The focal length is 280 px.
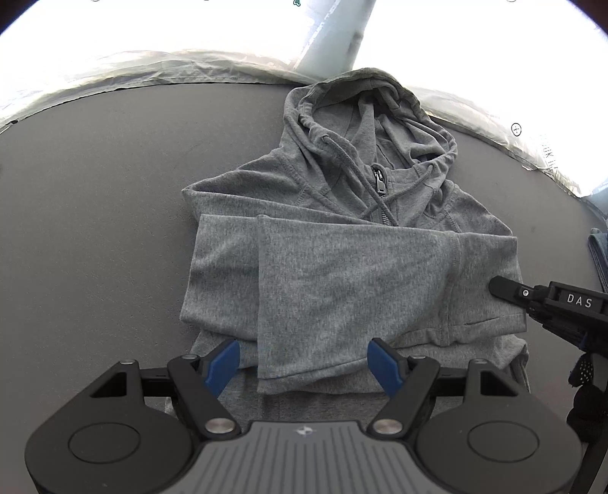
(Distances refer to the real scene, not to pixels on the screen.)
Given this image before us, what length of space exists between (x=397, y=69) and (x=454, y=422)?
456mm

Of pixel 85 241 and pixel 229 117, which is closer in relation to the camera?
pixel 85 241

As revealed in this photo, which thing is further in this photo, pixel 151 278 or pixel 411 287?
pixel 151 278

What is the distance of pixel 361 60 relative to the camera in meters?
0.32

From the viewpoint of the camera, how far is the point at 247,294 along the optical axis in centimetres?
20.5

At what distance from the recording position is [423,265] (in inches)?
7.48

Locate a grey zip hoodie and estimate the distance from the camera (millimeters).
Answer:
(342, 274), 191 millimeters

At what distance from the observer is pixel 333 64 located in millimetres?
332

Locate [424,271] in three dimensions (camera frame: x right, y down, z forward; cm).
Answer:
(8.6, -0.5, 19.0)

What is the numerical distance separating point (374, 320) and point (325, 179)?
15.4 cm

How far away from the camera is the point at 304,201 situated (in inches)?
10.43

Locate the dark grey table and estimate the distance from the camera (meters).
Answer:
(95, 227), 0.230 meters

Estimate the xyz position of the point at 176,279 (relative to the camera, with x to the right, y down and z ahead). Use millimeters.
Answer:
(-108, 1, 226)

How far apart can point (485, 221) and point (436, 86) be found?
0.25m

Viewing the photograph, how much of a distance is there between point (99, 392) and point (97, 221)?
24.1 cm

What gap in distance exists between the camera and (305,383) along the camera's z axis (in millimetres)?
180

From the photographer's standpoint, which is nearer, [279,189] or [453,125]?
[279,189]

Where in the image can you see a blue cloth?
[598,258]

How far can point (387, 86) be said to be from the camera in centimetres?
30.4

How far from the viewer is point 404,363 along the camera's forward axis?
3.93 inches
